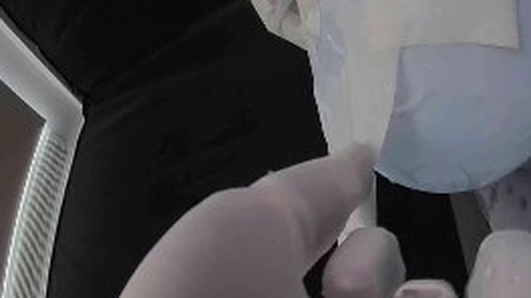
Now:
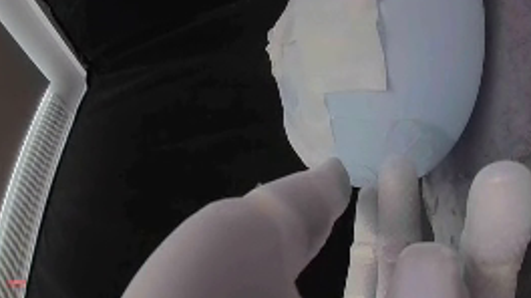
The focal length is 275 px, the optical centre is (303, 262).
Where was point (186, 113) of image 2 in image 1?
[188, 130]
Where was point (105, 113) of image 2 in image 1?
[105, 143]
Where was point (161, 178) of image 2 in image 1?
[169, 202]
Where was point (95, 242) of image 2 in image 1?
[107, 279]
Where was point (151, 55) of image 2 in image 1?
[146, 76]
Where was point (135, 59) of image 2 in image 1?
[130, 83]
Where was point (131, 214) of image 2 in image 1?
[141, 245]
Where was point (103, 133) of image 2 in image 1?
[105, 165]
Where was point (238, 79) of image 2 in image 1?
[239, 85]
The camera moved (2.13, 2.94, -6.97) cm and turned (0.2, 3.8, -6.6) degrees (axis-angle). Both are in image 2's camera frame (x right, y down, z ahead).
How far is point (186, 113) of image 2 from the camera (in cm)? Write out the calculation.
In image 1: (188, 130)
Lens distortion: too large to triangulate
Depth ≈ 97.6 cm
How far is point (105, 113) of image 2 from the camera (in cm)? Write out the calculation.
In image 1: (105, 143)
Lens distortion: too large to triangulate
Depth ≈ 109.7 cm
